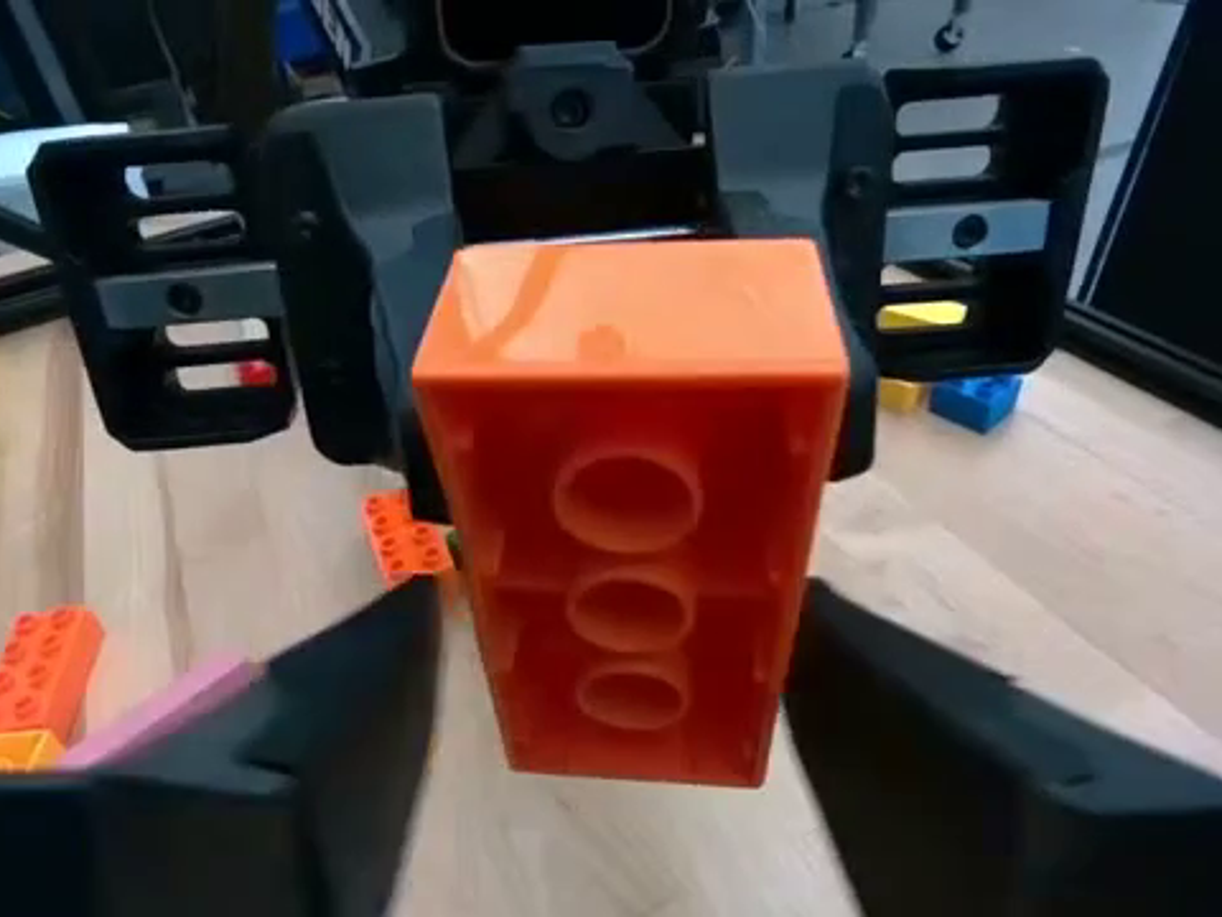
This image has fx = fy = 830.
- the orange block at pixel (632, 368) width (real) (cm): 3
